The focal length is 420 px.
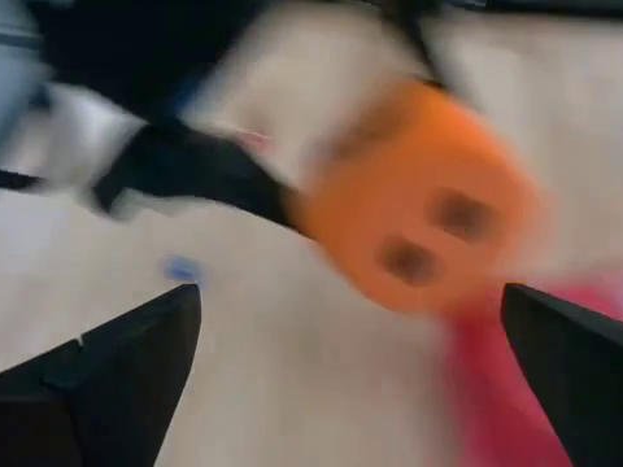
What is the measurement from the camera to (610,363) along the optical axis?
2.85 inches

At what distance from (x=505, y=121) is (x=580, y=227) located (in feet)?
0.40

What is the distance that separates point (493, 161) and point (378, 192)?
0.04m

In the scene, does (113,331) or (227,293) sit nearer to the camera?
(113,331)

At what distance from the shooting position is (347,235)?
17.8 cm

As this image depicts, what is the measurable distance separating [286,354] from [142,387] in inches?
8.37

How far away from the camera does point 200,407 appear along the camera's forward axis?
269 mm

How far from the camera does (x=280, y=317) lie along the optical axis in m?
0.30

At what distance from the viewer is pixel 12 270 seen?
324 mm

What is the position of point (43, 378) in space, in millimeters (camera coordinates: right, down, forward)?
(-39, 21, 62)

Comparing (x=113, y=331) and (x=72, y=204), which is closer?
(x=113, y=331)

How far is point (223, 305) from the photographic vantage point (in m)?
0.30

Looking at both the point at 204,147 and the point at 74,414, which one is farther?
the point at 204,147

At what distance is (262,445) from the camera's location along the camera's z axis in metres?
0.26

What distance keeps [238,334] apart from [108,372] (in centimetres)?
23.0

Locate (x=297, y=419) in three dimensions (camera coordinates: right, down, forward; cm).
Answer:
(-0.8, 11.6, 26.4)

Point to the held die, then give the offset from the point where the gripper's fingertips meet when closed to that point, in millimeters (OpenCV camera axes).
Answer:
[423, 214], offset (32, -25, 58)

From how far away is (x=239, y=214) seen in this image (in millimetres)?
346
